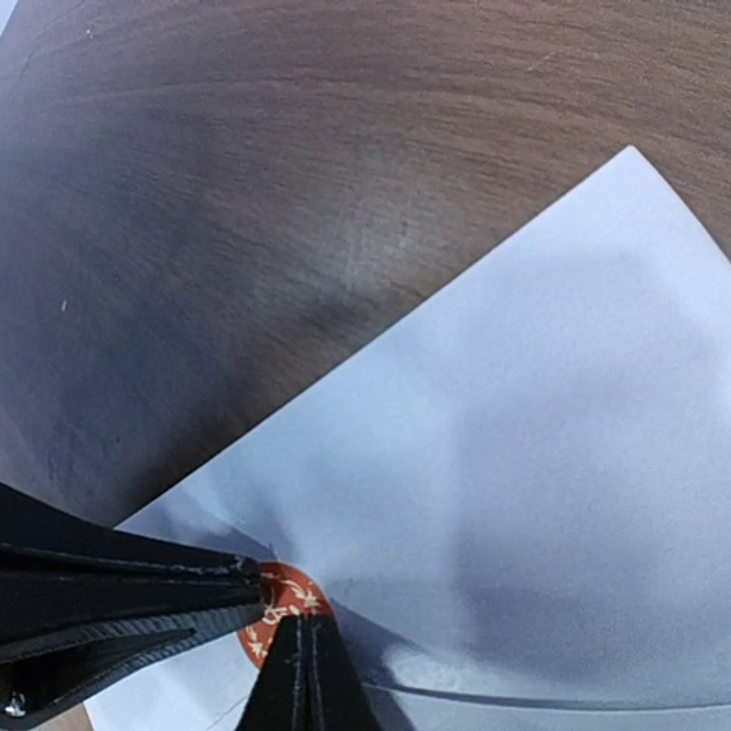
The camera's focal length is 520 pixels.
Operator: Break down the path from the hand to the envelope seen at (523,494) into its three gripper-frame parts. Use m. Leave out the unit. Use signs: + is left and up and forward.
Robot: (-0.034, 0.037, -0.002)
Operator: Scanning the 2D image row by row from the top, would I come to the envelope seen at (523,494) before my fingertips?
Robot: yes
